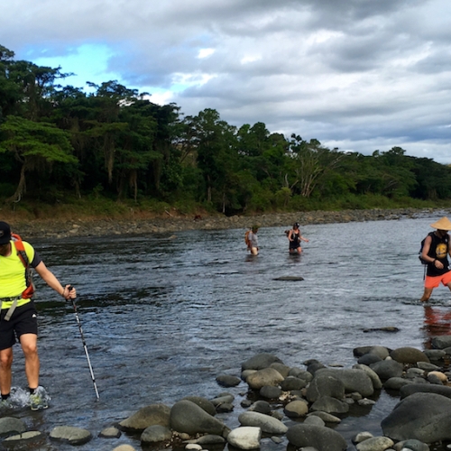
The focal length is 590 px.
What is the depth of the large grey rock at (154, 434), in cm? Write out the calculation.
Opposite edges: (140, 436), (172, 433)
Actual span: about 32.4 cm
Span in the image = sqrt((172 - 140)^2 + (436 - 433)^2) = 32 px
Depth = focal length * actual span / span in the image = 590 * 32.4 / 32 = 597.4 cm
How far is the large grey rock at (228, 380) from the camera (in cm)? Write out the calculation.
Opposite edges: (215, 380), (241, 381)
Actual span: about 34.1 cm
Span in the image = sqrt((241 - 215)^2 + (381 - 380)^2) = 26 px
Depth = focal length * actual span / span in the image = 590 * 34.1 / 26 = 773.8 cm
